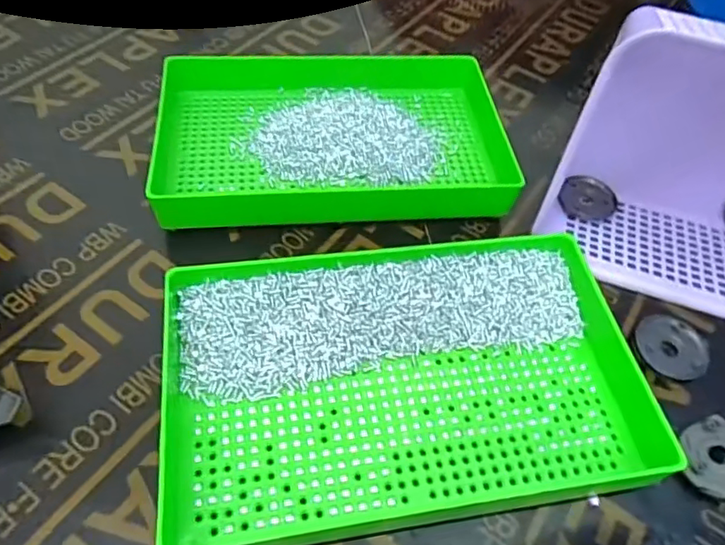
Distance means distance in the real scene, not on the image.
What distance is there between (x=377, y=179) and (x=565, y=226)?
138mm

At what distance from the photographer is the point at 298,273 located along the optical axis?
0.325 meters

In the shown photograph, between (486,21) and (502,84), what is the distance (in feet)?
0.333

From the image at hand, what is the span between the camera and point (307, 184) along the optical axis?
0.393 m

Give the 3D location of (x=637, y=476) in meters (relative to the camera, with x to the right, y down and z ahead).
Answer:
(0.136, 0.101, 0.278)

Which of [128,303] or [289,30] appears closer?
[128,303]

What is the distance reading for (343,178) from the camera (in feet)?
1.304

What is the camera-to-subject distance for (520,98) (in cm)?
49.3

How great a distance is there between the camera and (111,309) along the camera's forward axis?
1.106 feet

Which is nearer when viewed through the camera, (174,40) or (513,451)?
(513,451)

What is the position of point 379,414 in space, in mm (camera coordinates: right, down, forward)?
(9, 75, 299)

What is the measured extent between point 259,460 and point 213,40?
38.3 cm

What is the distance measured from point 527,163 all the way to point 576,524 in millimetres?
275

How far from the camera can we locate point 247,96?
0.444m

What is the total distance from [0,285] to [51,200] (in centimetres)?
7.0

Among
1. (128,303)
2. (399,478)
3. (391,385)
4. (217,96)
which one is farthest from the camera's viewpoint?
(217,96)

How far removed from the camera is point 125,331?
12.95 inches

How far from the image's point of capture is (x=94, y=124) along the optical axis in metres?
0.432

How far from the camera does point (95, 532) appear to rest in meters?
0.267

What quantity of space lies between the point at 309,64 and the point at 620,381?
33.5cm

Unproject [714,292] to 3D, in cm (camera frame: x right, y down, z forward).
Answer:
(23.3, 1.3, 37.2)

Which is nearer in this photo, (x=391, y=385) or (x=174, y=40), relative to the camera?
(x=391, y=385)

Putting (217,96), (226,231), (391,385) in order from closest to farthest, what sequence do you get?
(391,385) < (226,231) < (217,96)
